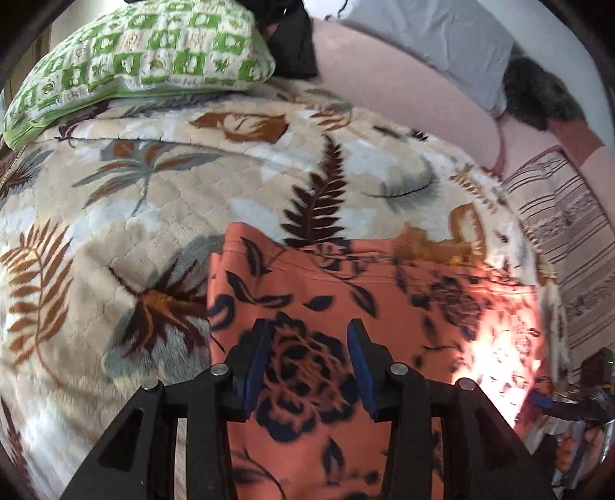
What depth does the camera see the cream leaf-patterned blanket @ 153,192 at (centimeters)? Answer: 18.1
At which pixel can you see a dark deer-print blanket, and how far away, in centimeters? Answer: No dark deer-print blanket visible.
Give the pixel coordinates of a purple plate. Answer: No purple plate in view.
